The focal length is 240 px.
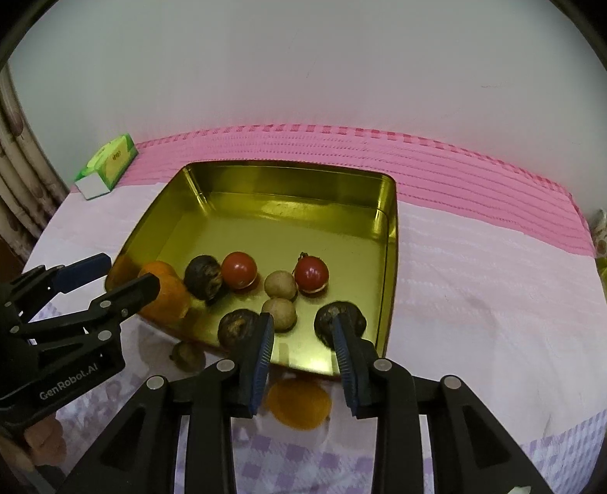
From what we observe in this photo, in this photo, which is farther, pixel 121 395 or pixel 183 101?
pixel 183 101

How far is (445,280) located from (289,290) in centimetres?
14.0

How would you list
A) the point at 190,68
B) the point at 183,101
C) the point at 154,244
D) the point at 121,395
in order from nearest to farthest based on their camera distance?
the point at 121,395, the point at 154,244, the point at 190,68, the point at 183,101

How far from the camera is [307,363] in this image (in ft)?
0.532

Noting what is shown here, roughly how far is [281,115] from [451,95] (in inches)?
10.92

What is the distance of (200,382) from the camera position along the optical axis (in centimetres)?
6.4

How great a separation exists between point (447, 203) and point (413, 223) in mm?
65

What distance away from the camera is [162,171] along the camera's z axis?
0.341m

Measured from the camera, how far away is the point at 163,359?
0.166 meters

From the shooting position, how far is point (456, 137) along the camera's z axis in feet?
0.973

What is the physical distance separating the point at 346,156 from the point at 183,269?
0.245 m

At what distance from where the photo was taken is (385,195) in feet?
0.704

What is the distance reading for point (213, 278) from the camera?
7.13 inches

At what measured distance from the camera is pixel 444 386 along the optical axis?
60 mm

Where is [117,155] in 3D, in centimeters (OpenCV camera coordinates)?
(-37.7, -19.3, 35.0)

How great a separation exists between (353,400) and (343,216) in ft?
0.636

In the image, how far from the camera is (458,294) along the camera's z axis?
178mm

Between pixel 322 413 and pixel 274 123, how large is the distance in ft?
1.340

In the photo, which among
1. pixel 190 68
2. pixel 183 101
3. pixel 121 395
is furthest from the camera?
pixel 183 101

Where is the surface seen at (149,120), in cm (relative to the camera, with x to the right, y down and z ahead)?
(-34.1, -28.9, 39.5)

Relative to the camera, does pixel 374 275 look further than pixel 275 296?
Yes

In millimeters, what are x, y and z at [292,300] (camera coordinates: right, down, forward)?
(-9, 42, 185)

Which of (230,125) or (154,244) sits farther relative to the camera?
(230,125)
